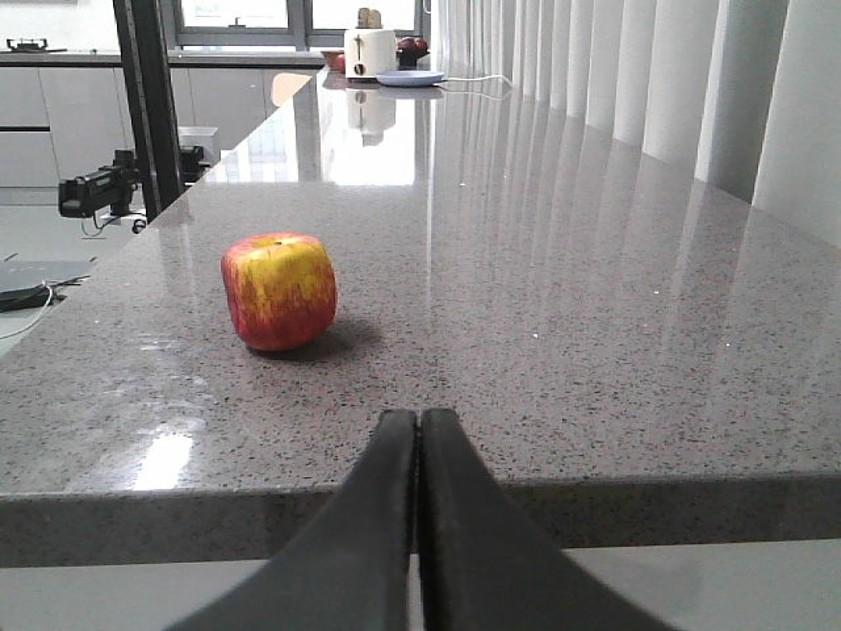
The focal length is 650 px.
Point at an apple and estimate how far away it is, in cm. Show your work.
Position in the image: (279, 276)
Opposite edges: (269, 233), (292, 348)
Span in pixels = √((292 − 269)² + (348 − 233)²) = 117 px
Physical span ≈ 7.4 cm
Depth = focal length × physical span ÷ span in pixels = 650 × 7.4 ÷ 117 = 41.1 cm
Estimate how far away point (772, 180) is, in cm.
68.7
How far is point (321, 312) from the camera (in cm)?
39.3
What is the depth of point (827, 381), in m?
0.363
